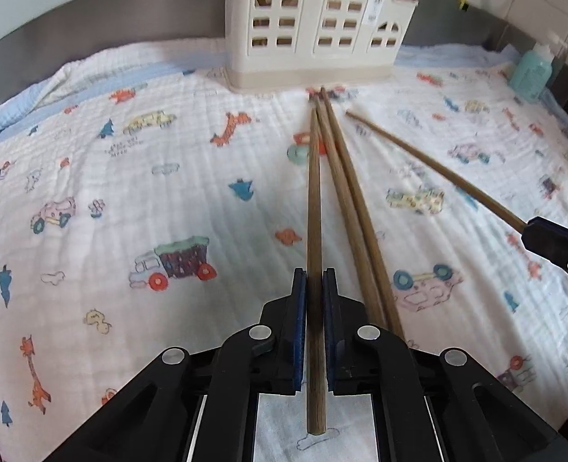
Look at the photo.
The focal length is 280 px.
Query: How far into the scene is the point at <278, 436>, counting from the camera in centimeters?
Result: 11.1
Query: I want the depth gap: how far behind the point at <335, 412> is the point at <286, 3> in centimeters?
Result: 5.4
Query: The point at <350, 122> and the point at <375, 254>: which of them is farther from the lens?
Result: point at <350, 122>
